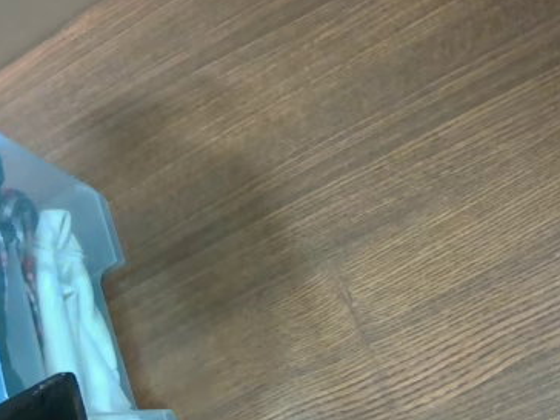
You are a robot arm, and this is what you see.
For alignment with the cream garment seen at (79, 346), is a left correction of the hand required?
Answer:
Yep
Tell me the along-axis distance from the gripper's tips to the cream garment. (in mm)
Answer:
149 mm
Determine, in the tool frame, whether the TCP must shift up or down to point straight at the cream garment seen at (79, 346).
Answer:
Down
